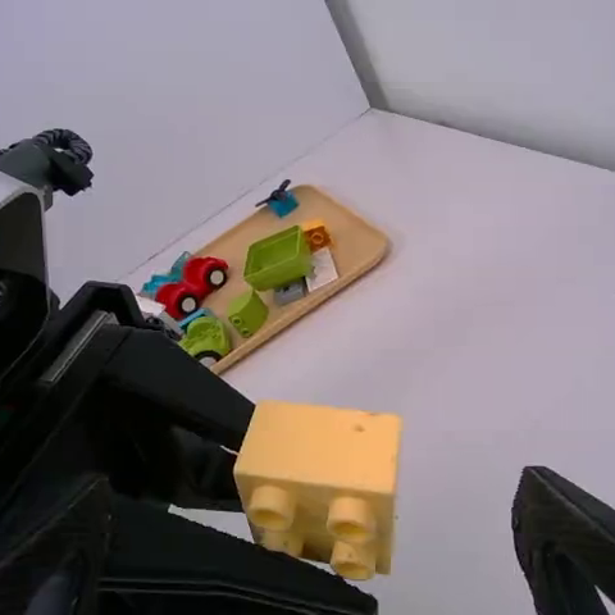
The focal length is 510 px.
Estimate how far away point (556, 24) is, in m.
0.430
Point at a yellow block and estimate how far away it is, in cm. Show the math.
Pixel: (318, 454)
Edges: (236, 483), (395, 498)
Apparent size = sqrt((395 - 236)^2 + (498 - 483)^2) = 160 px
True size ≈ 3.2 cm
Depth = focal length * true size / apparent size = 510 * 3.2 / 160 = 10.2 cm
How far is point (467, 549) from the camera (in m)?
0.270
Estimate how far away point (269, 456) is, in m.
0.103
